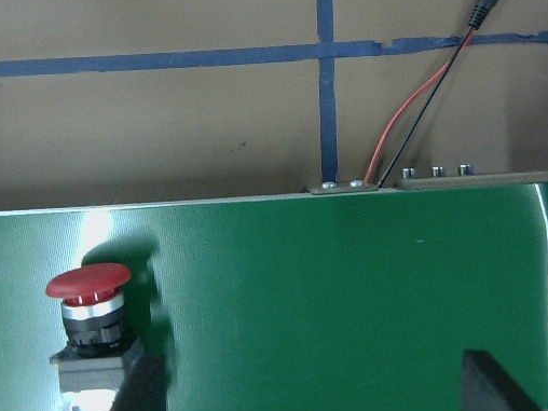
The surface at (101,148) and the surface at (10,58): distance (mm)? Answer: 86
For this image, determine the depth of the surface at (382,262). Measure in mm. Answer: 255
please estimate depth for the surface at (101,148)
Measure in mm. Answer: 330
please estimate depth for the surface at (72,332)
Measure in mm. Answer: 253
